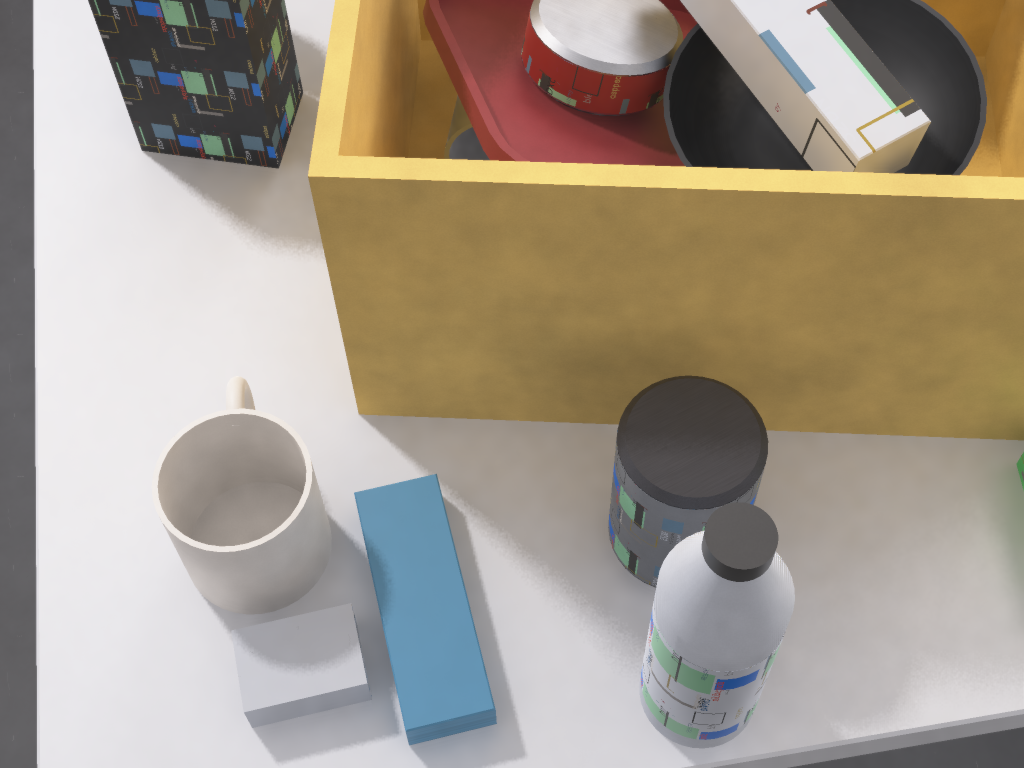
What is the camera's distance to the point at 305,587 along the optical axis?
31.43 inches

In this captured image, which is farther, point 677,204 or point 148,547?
point 148,547

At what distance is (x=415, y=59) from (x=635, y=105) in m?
0.224

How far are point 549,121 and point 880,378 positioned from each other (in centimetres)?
22.4

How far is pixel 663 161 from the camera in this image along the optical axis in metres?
0.796

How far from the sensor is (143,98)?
2.998 feet

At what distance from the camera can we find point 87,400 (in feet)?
2.848

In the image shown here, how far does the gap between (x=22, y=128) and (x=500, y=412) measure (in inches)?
60.22

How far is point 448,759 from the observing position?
75.8cm

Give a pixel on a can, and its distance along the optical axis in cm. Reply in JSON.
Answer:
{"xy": [601, 53], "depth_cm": 78.3}

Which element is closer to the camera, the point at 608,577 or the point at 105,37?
the point at 608,577

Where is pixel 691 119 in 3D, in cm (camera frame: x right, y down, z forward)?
(9.5, -14.1, 79.1)

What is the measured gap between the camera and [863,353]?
2.541 ft

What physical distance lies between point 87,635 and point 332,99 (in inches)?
12.56

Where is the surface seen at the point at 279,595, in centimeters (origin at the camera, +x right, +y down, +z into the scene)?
(-12.3, 11.2, 78.6)

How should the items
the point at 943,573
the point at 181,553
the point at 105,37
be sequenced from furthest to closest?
the point at 105,37 > the point at 943,573 > the point at 181,553

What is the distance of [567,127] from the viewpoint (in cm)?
79.2

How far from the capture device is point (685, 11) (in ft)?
3.021
